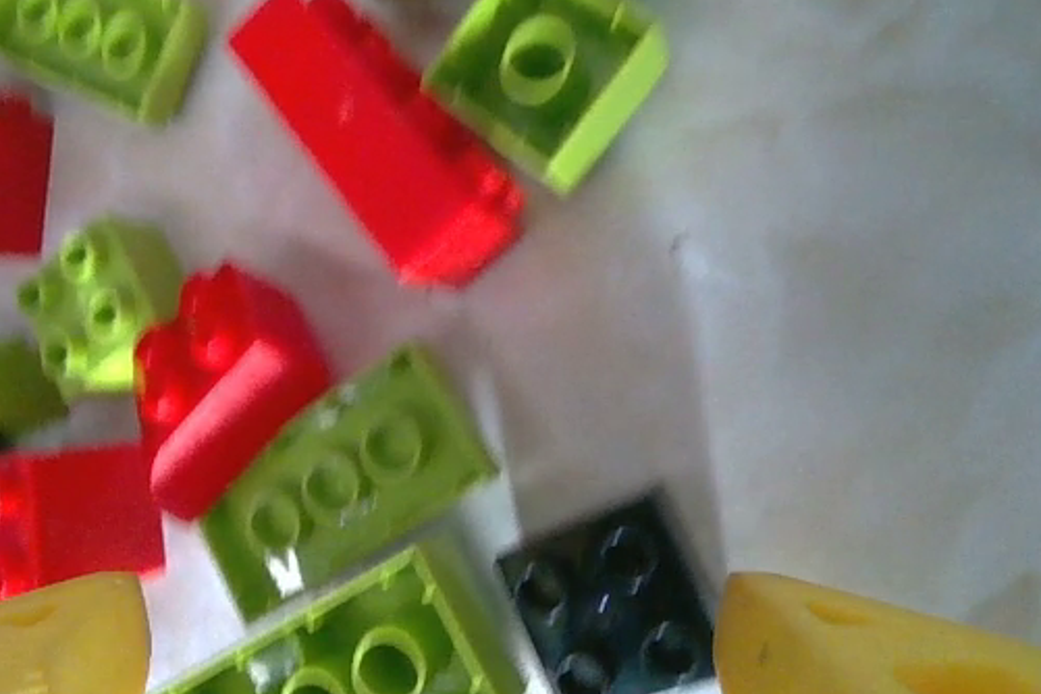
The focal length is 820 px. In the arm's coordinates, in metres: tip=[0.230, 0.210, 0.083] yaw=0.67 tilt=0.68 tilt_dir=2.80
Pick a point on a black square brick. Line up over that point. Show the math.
Black square brick: pixel (611, 599)
Spot straight below the gripper: (553, 538)
Error right in the image ≈ 0.010 m
Error up in the image ≈ -0.009 m
Image right, in the arm's axes = (cos(yaw), sin(yaw)) = (cos(0.67), sin(0.67)) = (0.784, 0.621)
Image up, in the arm's axes = (-sin(yaw), cos(yaw)) = (-0.621, 0.784)
Move = error right × image right + error up × image up = 0.010 × (0.784, 0.621) + (-0.009) × (-0.621, 0.784) = (0.013, -0.001) m
New position = tip + move = (0.230, 0.210) + (0.013, -0.001) = (0.243, 0.209) m
Distance to move = √(0.013² + (-0.001)²) = 0.013 m
Lined up already (within 0.02 m)? 0.013 < 0.02, so yes
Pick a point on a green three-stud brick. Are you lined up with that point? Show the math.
Green three-stud brick: pixel (335, 692)
Spot straight below the gripper: (553, 538)
Error right in the image ≈ -0.035 m
Error up in the image ≈ -0.026 m
Image right, in the arm's axes = (cos(yaw), sin(yaw)) = (cos(0.67), sin(0.67)) = (0.784, 0.621)
Image up, in the arm's axes = (-sin(yaw), cos(yaw)) = (-0.621, 0.784)
Move = error right × image right + error up × image up = -0.035 × (0.784, 0.621) + (-0.026) × (-0.621, 0.784) = (-0.011, -0.042) m
New position = tip + move = (0.230, 0.210) + (-0.011, -0.042) = (0.219, 0.168) m
Distance to move = √((-0.011)² + (-0.042)²) = 0.043 m
Lined up (within 0.02 m)? 0.043 ≥ 0.02, so no
